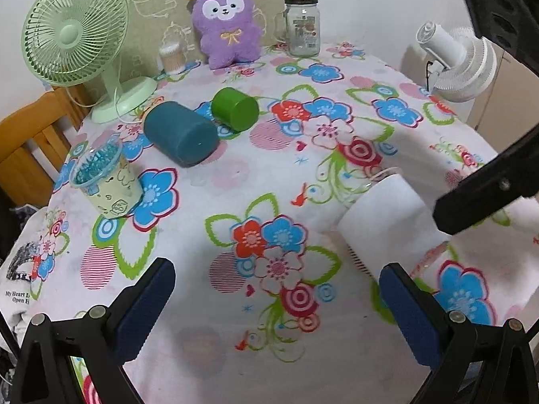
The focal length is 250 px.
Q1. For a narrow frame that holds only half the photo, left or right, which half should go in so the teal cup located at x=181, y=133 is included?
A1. left

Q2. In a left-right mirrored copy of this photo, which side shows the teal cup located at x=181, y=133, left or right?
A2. right

